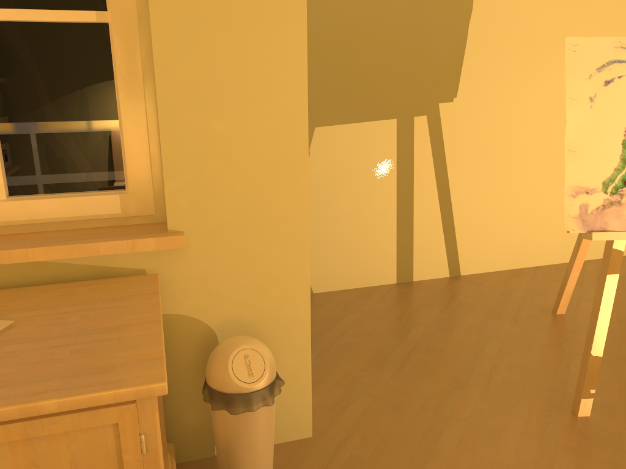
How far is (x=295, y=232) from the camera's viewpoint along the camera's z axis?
1.82 m

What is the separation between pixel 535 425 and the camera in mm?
2096

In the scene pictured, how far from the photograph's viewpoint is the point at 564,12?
11.4ft

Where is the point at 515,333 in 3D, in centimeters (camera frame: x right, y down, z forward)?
(107, 52, 287)

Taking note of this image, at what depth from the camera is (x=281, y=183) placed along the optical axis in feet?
5.77

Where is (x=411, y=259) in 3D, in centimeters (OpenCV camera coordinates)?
(66, 17, 360)

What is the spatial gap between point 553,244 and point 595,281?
0.42m

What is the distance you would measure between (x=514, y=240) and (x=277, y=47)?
2705 millimetres

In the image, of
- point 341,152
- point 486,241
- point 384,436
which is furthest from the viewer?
point 486,241

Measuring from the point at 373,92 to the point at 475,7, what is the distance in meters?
0.82

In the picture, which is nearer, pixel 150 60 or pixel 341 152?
pixel 150 60

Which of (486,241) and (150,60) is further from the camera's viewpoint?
(486,241)

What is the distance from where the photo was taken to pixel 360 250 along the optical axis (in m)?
3.47

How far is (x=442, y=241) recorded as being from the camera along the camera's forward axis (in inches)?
143

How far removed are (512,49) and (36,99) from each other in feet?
9.39

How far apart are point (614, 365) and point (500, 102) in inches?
69.4

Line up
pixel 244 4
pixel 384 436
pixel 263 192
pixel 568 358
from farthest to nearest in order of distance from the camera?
1. pixel 568 358
2. pixel 384 436
3. pixel 263 192
4. pixel 244 4

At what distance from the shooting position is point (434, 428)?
2.09 meters

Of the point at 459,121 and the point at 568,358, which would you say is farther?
the point at 459,121

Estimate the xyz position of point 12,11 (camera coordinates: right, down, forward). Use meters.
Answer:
(-0.86, -0.64, 1.54)

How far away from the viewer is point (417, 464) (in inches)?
74.3

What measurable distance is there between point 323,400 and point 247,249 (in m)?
0.86

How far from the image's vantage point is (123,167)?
1752mm
